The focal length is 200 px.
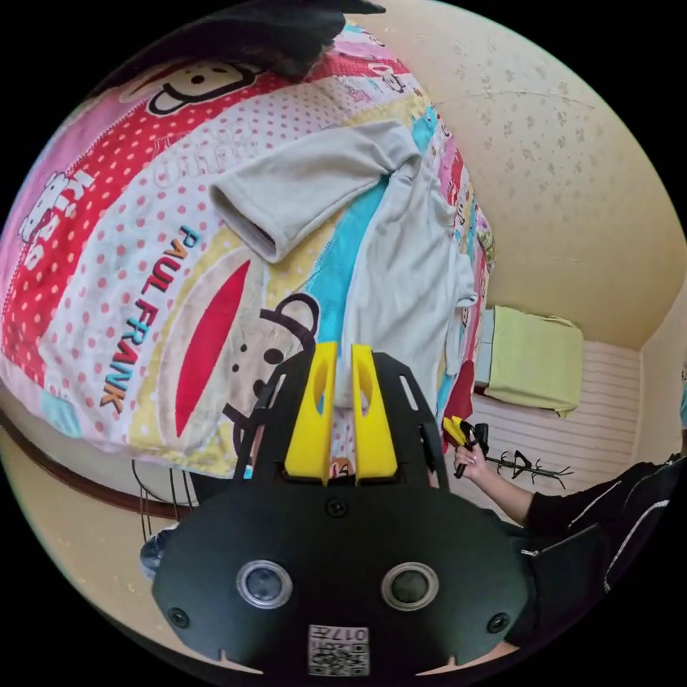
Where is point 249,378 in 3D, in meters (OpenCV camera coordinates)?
(-0.116, 0.032, 0.218)

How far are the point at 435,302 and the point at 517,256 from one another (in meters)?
1.716

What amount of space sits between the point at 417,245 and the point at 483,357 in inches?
80.47

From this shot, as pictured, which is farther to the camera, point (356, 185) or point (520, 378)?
point (520, 378)

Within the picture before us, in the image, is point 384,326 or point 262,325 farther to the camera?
point 384,326

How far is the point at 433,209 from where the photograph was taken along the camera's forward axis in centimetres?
52.2

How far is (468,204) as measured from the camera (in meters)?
0.970

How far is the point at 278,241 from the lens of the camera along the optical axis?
0.207 m

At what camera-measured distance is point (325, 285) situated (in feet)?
0.947

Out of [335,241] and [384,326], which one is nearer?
[335,241]

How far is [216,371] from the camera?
0.617 feet

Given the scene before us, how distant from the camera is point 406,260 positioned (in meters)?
0.436

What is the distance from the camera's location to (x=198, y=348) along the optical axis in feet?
0.571

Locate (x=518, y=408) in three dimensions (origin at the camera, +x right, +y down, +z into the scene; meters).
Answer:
(2.114, 0.711, 1.893)

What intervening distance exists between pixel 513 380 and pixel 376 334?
227.1 centimetres

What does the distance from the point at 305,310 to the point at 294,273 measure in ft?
0.173

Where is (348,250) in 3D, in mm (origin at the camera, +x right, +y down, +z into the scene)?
(0, -169, 312)

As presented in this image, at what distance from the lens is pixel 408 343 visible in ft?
1.582

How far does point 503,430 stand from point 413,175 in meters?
2.738

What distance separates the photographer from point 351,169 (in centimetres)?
27.4

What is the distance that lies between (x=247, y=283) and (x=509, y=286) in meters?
2.500

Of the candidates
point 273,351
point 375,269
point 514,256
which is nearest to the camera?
point 273,351

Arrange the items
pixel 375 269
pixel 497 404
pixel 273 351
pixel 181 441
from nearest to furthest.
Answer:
pixel 181 441 → pixel 273 351 → pixel 375 269 → pixel 497 404
